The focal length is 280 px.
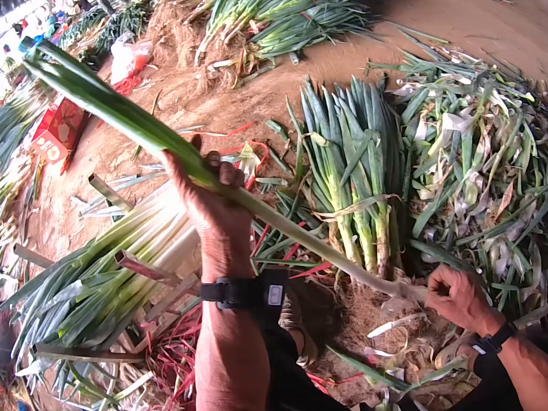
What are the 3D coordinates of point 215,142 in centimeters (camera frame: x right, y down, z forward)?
(-25.9, -27.1, 116.4)

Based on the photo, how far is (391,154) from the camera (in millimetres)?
846

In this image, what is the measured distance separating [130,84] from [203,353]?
188.8 cm

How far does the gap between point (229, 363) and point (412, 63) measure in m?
1.524

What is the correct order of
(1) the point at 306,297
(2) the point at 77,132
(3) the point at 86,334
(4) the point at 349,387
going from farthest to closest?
(2) the point at 77,132 > (1) the point at 306,297 > (4) the point at 349,387 > (3) the point at 86,334

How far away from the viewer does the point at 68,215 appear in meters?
1.203

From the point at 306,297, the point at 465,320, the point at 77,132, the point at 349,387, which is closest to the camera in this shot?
the point at 465,320

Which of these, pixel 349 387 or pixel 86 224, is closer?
pixel 349 387

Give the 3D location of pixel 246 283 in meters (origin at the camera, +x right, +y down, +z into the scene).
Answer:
(-0.032, 0.088, 0.306)

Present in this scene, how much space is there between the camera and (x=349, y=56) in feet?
4.301

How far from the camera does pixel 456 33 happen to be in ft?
4.628

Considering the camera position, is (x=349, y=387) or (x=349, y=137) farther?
(x=349, y=137)

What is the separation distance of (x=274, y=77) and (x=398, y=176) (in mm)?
851

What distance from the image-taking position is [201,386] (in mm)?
264

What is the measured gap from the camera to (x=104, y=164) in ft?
4.245

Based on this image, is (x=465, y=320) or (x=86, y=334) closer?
(x=465, y=320)

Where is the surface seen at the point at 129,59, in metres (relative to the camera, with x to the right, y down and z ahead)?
(-1.063, -1.025, 1.569)

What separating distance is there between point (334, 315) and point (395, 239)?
0.298 m

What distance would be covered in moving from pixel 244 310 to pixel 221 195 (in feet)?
0.475

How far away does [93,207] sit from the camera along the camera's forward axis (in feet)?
3.836

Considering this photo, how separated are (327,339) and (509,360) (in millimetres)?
582

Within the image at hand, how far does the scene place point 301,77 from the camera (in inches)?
48.51

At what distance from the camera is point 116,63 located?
63.79 inches
